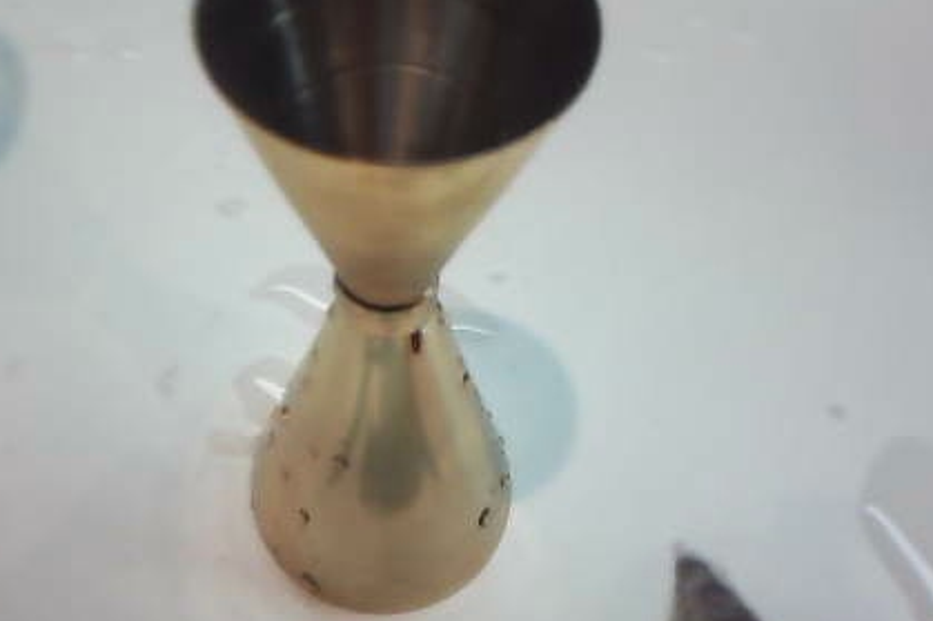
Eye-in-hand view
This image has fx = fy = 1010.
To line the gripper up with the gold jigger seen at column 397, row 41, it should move 1.1 cm right and 3.2 cm up.
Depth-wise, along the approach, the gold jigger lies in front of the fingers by 5.2 cm.
